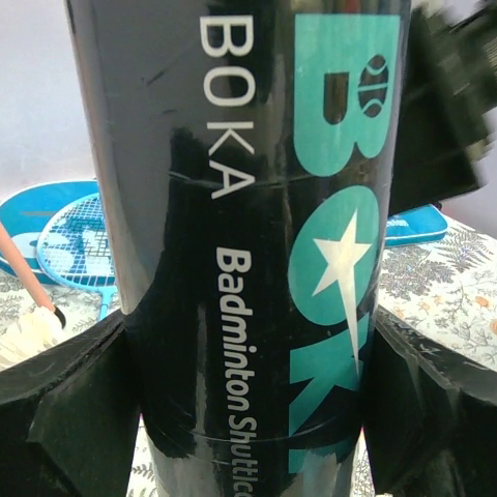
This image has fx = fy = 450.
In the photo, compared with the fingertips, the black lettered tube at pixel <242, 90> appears higher.
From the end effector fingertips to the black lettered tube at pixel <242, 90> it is 9.5 cm.
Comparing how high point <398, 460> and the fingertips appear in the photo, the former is lower.
